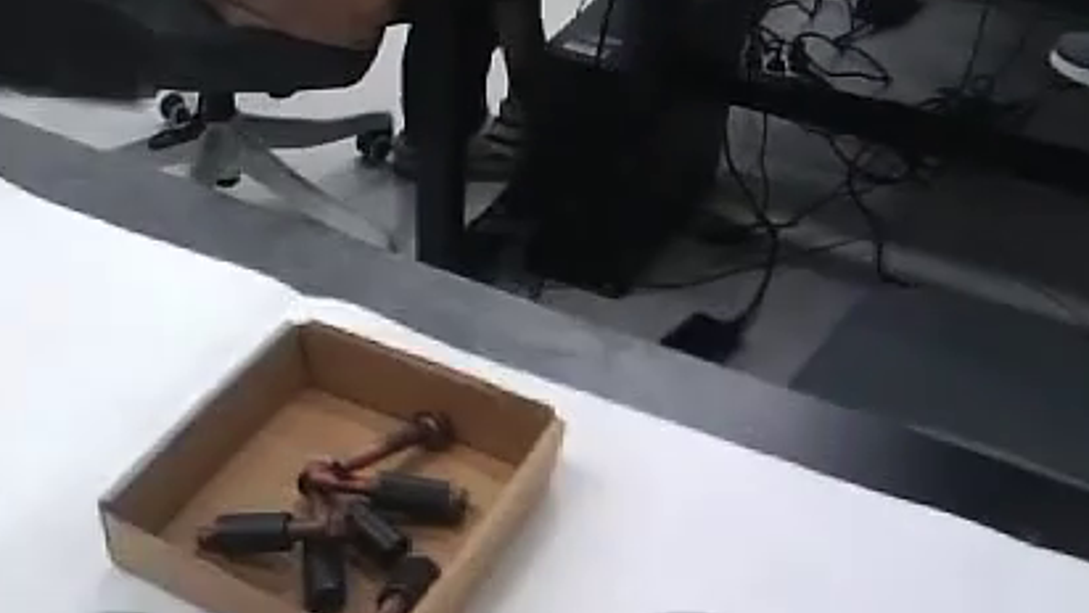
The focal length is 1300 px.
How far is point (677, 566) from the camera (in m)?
0.58
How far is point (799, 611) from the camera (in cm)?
56.4
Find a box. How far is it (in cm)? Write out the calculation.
Location: (199, 463)
Edge pixels: (190, 414), (493, 566)
Apparent span = sqrt((493 - 190)^2 + (566 - 414)^2) = 339 px
True span ≈ 15.7 cm
Distance = focal length * true span / apparent span = 1300 * 15.7 / 339 = 60.2 cm
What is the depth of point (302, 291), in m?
0.74
